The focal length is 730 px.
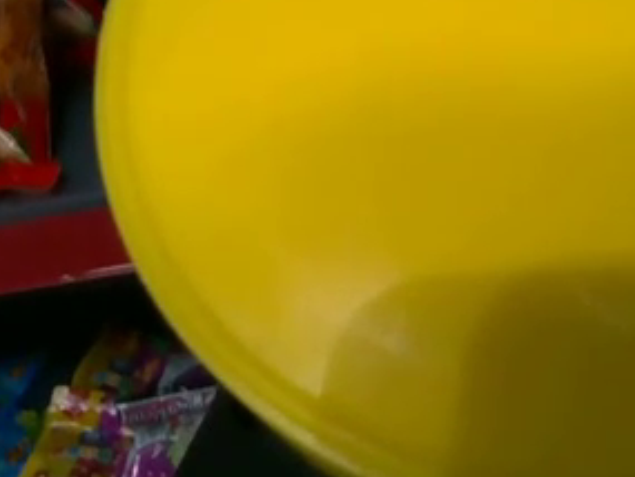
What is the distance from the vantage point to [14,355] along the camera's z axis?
972 millimetres

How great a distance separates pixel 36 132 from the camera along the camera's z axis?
0.47 metres

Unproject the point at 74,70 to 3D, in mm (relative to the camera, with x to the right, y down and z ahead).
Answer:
(-174, -124, 571)

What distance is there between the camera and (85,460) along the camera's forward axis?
82.1 centimetres

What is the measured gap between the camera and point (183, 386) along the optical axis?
2.759 feet

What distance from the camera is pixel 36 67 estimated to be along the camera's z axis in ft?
1.64

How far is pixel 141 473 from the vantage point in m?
0.77

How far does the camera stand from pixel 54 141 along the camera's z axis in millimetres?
497

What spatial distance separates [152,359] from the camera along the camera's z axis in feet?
2.93

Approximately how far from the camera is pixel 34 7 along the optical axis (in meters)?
0.52
